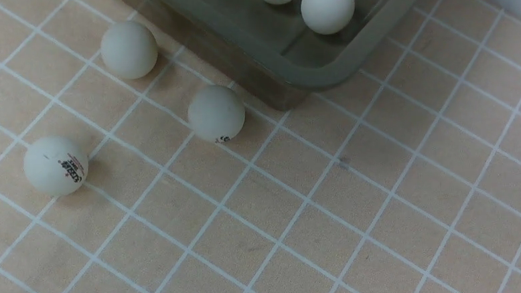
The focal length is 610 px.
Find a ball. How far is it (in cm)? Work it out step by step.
Location: (55, 159)
Opposite edges: (23, 166), (87, 166)
Size in the image = 87 - 23 = 64 px
Real size ≈ 3.9 cm
Distance from the camera = focal length · real size / size in the image = 610 · 3.9 / 64 = 37.2 cm
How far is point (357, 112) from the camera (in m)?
0.458
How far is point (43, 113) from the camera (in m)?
0.433
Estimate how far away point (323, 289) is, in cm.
40.5
